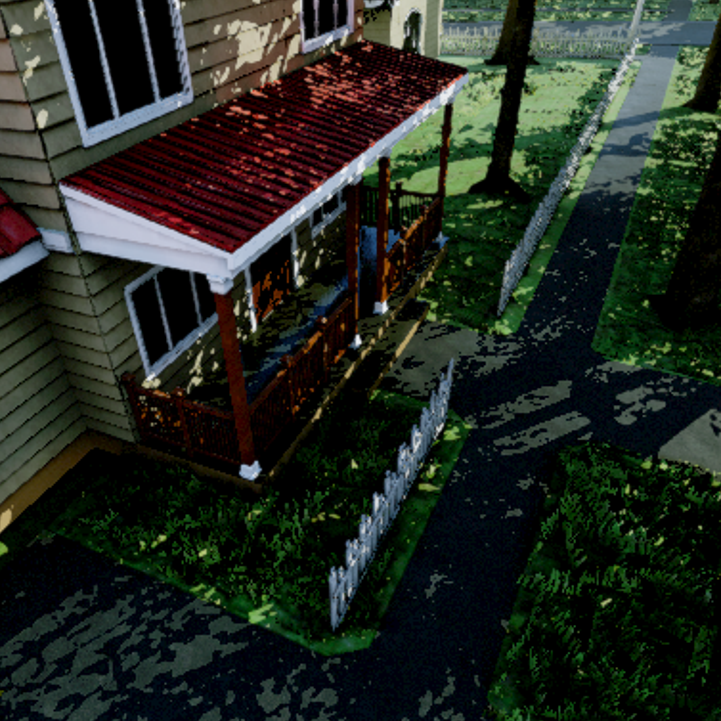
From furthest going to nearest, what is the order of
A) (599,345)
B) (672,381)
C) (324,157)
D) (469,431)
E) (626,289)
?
(626,289), (599,345), (672,381), (469,431), (324,157)

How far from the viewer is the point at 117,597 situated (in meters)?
6.49

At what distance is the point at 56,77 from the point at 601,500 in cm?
783

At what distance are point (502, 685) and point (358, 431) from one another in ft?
13.1

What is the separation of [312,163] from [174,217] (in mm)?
2152

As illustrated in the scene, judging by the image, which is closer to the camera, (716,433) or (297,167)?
(297,167)

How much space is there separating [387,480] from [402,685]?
217 centimetres

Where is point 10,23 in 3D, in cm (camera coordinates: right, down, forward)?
(-309, -290, 554)

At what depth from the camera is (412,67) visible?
1151 cm

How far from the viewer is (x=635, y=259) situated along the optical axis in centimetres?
1390

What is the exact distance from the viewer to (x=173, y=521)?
748cm

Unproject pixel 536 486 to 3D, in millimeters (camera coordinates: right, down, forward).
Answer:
(2304, 1722, 8247)

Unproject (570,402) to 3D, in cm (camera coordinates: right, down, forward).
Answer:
(318, 71, 977)

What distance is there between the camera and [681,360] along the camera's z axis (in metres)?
10.8

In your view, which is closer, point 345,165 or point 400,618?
point 400,618

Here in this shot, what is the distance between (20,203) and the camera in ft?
21.6

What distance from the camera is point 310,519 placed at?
758cm

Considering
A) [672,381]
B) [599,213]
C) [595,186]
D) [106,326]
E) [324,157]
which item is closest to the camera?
[106,326]

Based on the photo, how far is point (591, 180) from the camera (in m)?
17.8

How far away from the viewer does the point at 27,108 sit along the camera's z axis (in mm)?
5869

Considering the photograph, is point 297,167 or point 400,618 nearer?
point 400,618

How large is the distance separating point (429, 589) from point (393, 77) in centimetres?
821

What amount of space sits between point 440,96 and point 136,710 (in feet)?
32.6
